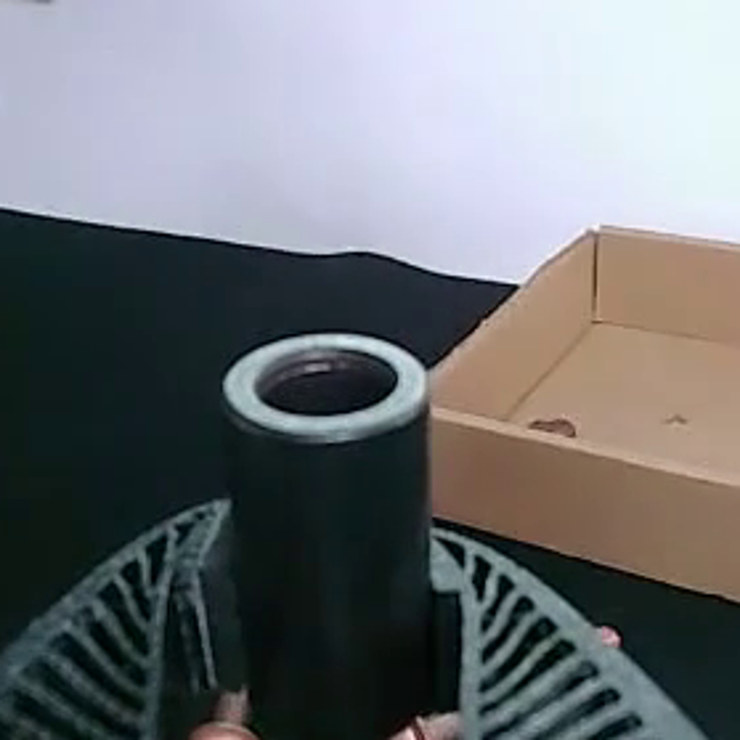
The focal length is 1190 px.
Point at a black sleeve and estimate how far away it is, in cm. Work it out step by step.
Pixel: (327, 531)
Endpoints: (233, 553), (431, 534)
Apparent span = √((431 − 233)² + (553 − 534)²) = 199 px
Actual span ≈ 1.9 cm
Depth = focal length × actual span / apparent span = 1190 × 1.9 / 199 = 11.4 cm
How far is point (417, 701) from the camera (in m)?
0.12
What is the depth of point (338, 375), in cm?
11.9
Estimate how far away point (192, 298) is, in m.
0.56
